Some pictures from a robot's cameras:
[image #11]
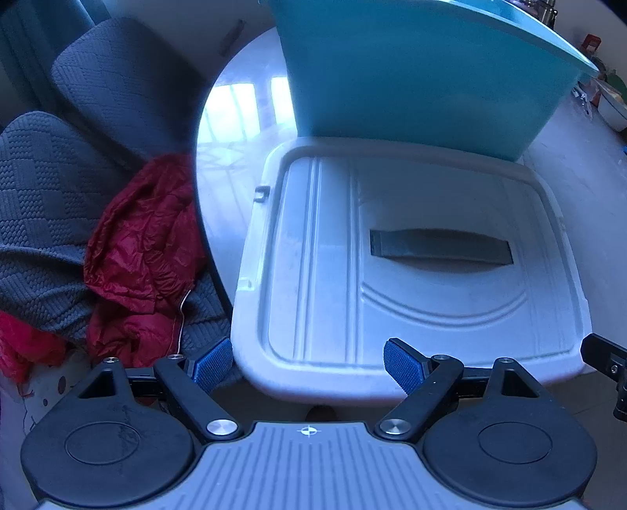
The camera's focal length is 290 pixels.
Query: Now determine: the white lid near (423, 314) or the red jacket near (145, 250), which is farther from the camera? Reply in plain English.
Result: The red jacket is further.
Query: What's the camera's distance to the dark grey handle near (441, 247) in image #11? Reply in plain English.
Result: Roughly 8.6 inches.
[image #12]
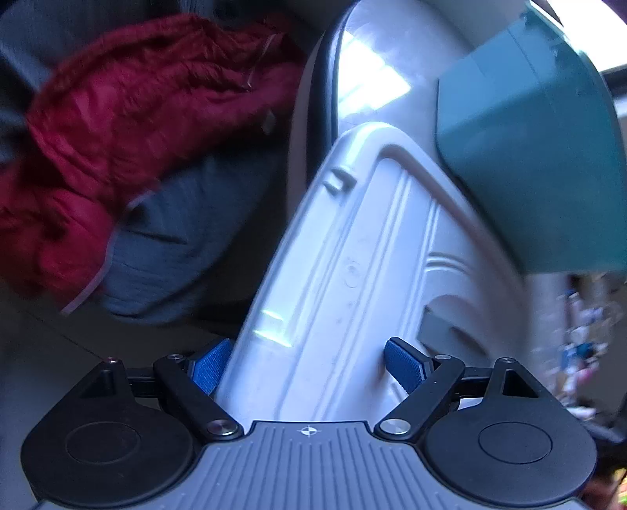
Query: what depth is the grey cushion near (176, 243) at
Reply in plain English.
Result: It's 15.9 inches away.
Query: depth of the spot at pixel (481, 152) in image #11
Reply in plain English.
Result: Around 10.1 inches.
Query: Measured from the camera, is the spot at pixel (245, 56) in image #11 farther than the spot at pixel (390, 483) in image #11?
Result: yes
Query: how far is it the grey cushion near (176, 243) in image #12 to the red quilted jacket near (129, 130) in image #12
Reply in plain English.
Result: Just about 7.3 inches.
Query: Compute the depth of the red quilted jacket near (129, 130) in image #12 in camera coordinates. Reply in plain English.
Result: 12.7 inches from the camera.
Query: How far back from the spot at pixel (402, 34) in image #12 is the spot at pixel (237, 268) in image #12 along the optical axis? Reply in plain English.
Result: Roughly 7.3 inches farther from the camera.
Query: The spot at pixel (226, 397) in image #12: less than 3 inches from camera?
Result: no
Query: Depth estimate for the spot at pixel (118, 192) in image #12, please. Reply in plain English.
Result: It's 13.1 inches away.
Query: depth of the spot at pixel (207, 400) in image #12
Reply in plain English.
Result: Estimated at 2.9 inches.
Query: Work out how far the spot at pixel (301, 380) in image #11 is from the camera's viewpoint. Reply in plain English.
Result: 7.0 inches.
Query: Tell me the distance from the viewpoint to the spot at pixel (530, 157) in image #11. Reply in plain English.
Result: About 11.2 inches.
